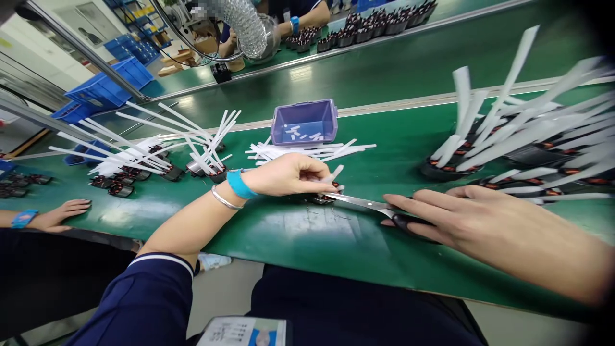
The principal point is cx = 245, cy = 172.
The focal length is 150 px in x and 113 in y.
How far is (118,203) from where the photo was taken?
1.412ft

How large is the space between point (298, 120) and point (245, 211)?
0.314m

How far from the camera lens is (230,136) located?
438mm

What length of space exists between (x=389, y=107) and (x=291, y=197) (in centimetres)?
33.9

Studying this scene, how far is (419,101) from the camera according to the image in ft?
1.033

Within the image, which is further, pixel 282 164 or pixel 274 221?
pixel 274 221

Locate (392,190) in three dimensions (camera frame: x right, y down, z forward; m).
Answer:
(0.232, 0.038, 0.239)

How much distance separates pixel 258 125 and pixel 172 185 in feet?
1.078

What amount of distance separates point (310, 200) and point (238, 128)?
31.8 centimetres

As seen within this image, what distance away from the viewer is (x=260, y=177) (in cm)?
18.8

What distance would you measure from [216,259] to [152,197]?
2.502ft

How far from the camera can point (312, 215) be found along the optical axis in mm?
253

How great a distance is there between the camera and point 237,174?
20.5 centimetres

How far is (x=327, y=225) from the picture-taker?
236 mm

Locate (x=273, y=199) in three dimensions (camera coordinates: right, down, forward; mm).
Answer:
(53, 69, 299)

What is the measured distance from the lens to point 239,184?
0.629 ft

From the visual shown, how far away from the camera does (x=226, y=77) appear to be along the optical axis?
66.7 centimetres

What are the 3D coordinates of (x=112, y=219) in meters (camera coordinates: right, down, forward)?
(-0.347, 0.162, 0.393)

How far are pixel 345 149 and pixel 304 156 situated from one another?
0.553 ft
